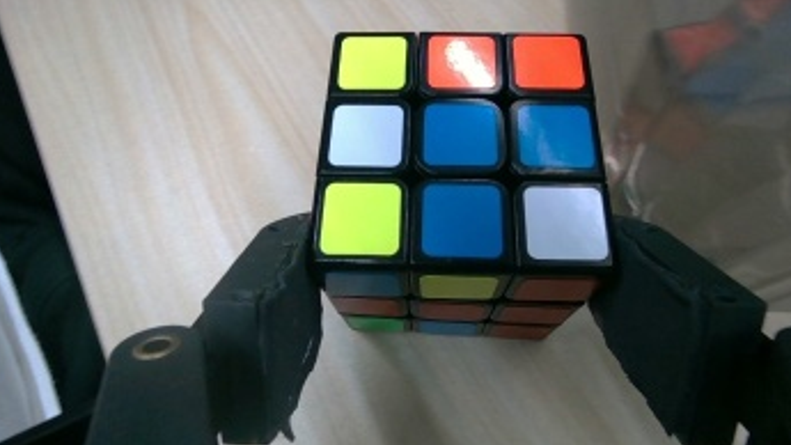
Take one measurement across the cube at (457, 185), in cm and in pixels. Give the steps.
Real size ≈ 4.9 cm
Endpoints: (317, 185), (604, 185)
Apparent size = 604 - 317 = 287 px
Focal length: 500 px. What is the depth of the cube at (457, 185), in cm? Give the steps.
Distance from the camera = focal length · real size / apparent size = 500 · 4.9 / 287 = 8.5 cm
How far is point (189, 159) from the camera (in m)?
0.167
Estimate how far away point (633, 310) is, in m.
0.080
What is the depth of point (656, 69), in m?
0.173
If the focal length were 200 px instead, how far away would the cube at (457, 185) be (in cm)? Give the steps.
Distance from the camera = focal length · real size / apparent size = 200 · 4.9 / 287 = 3.4 cm
